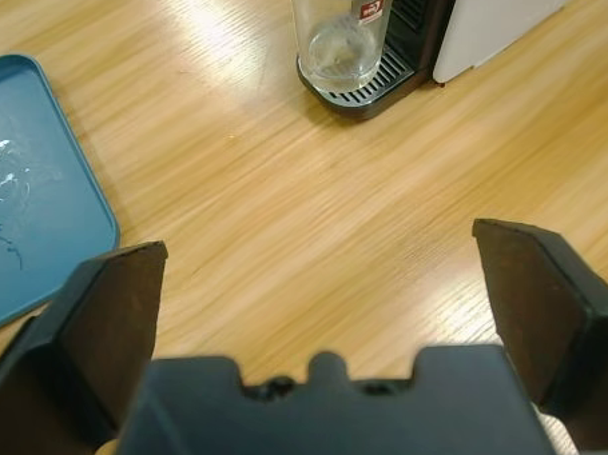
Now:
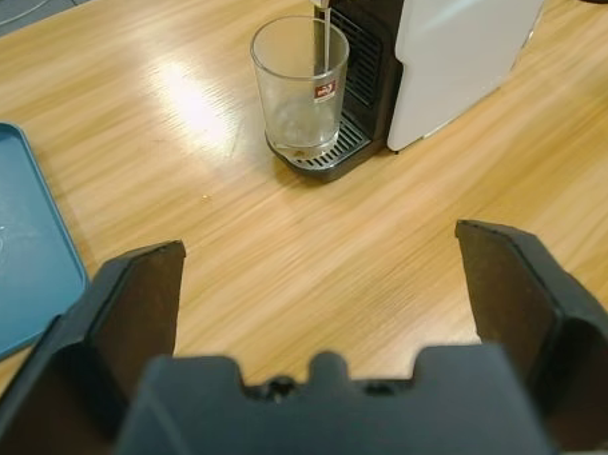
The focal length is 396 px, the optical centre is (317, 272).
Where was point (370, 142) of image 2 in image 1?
[414, 73]
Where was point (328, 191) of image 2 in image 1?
[364, 131]
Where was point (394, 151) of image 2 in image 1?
[440, 83]
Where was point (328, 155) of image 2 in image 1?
[365, 89]
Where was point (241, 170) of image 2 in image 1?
[270, 105]
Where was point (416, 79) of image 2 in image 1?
out of view
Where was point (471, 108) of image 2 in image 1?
[530, 32]
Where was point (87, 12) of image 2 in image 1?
out of view
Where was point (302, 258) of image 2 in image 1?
[336, 205]
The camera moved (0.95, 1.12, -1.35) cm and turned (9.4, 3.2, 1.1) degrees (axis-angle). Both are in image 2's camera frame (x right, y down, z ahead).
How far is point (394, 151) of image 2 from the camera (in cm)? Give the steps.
Same point in image 1: (440, 83)
Lens distortion: small
Corrected for the turn = (440, 83) rotated by (-9.4, -3.2, -1.1) degrees = (407, 158)
Disparity in x = 407 - 394 = 13 px
Pixels from centre = 407 - 317 = 90 px
Depth = (focal length * move right - pixels from centre * move ahead) / disparity = (396 * 0.95 - 90 * (-1.35)) / 13 = (376.2 - (-121.5)) / 13 = 497.7 / 13 = 38.3 cm
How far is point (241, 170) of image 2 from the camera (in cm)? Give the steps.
Same point in image 1: (270, 105)
Lens distortion: small
Corrected for the turn = (270, 105) rotated by (-9.4, -3.2, -1.1) degrees = (248, 177)
Disparity in x = 248 - 241 = 7 px, too small to triangulate
Depth by eye ≈ 37.4 cm
